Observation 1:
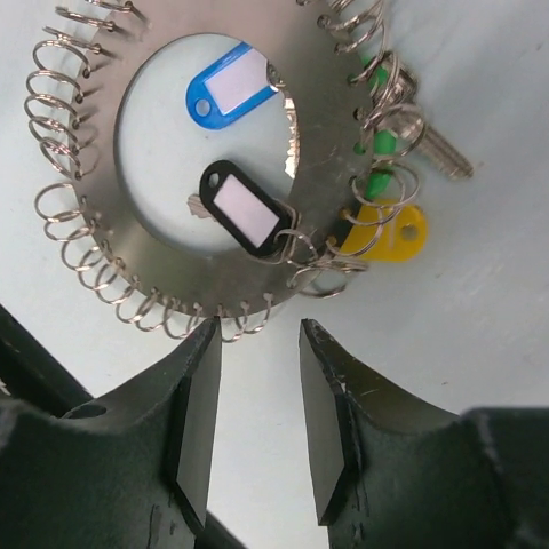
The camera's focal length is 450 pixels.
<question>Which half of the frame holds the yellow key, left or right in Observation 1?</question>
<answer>right</answer>
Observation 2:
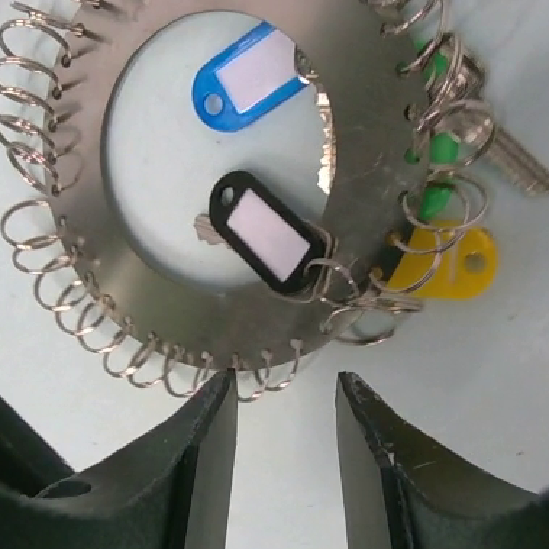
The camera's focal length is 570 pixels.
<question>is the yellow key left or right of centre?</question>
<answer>right</answer>
